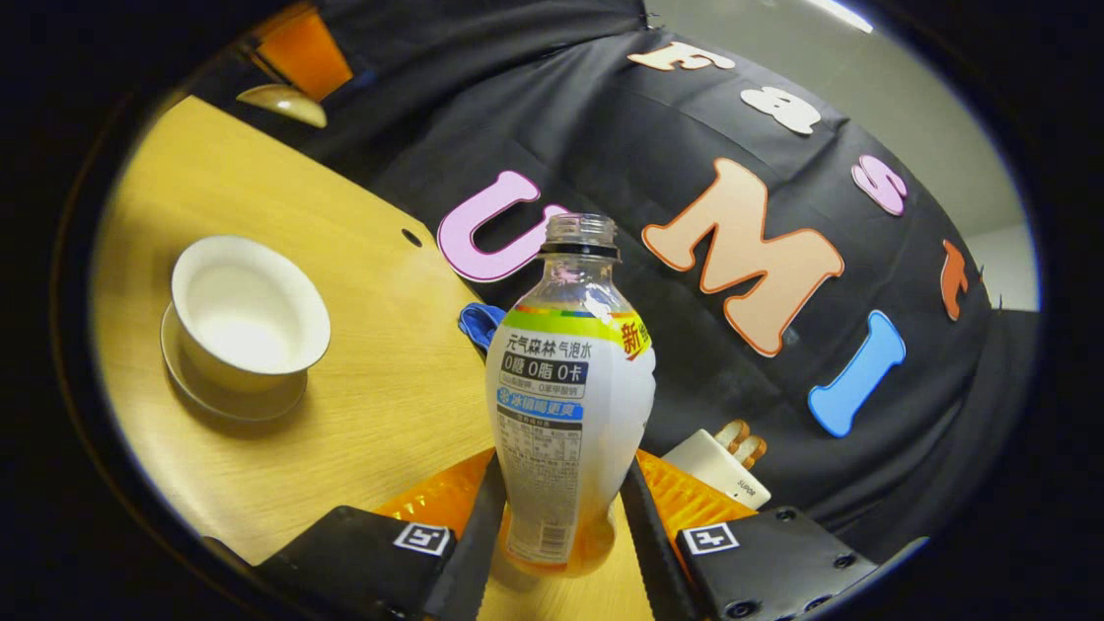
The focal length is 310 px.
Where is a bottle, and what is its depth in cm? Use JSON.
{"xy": [569, 370], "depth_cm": 9.1}
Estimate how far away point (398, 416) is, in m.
0.24
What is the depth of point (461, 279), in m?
0.70
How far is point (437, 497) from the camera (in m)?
0.09
